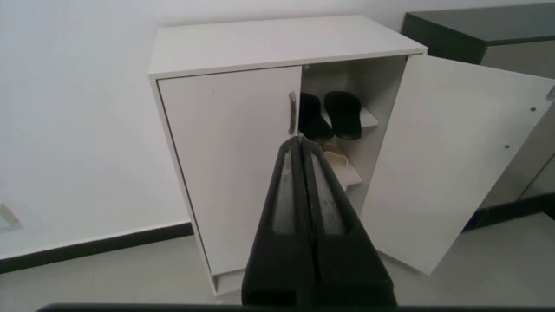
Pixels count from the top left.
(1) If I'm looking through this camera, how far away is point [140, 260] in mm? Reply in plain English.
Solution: Point [140, 260] appears at a camera distance of 1087mm.
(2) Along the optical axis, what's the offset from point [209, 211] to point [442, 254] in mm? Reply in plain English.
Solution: The distance from the camera to point [442, 254] exceeds that to point [209, 211] by 162mm.
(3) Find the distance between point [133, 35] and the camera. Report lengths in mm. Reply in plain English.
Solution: Seen from the camera, point [133, 35] lies at a depth of 691mm.
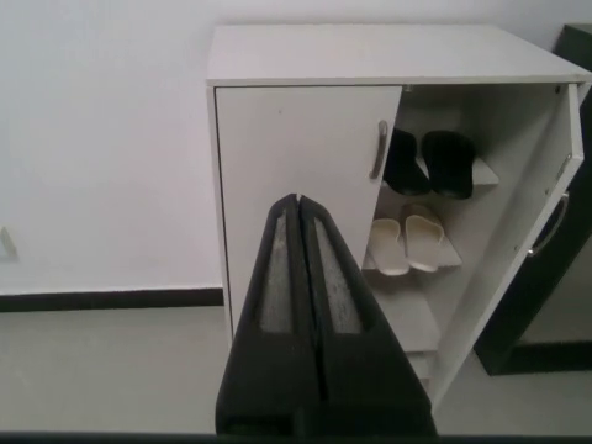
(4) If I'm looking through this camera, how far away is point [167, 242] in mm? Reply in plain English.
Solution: Point [167, 242] appears at a camera distance of 1070mm.
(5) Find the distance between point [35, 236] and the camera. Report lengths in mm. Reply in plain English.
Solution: Seen from the camera, point [35, 236] lies at a depth of 1004mm.
